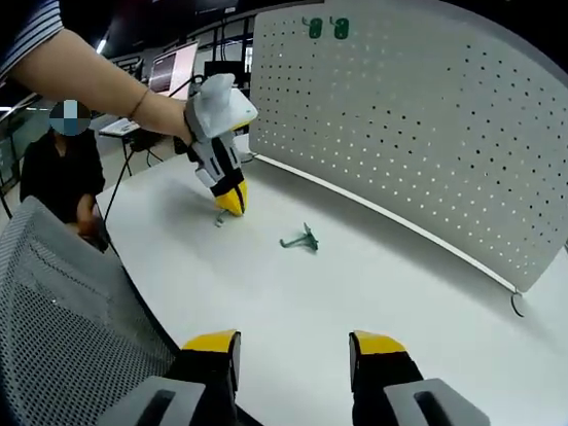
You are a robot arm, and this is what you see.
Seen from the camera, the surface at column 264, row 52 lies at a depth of 14.9 inches.
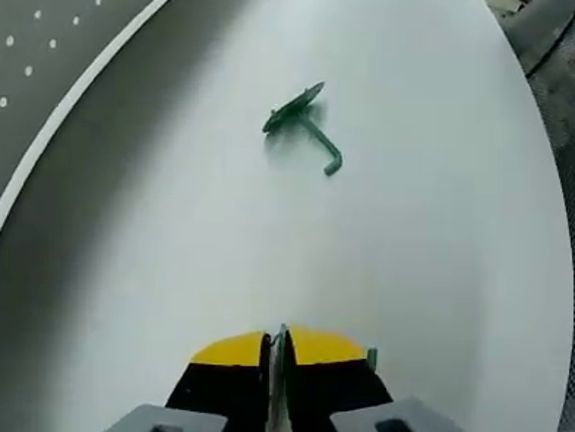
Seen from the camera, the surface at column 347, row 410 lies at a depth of 2.4 inches.
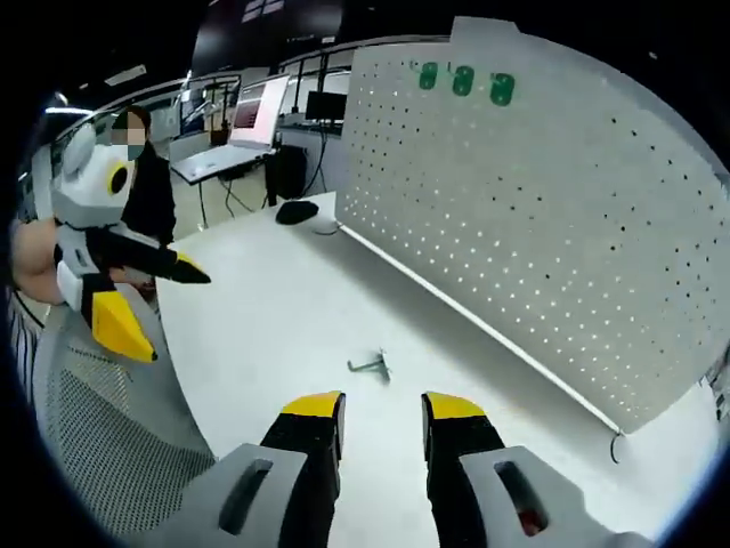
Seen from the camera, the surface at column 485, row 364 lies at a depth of 11.1 inches.
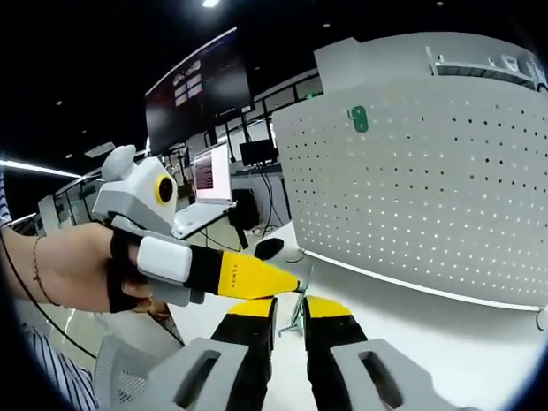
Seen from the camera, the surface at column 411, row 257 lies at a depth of 10.2 inches.
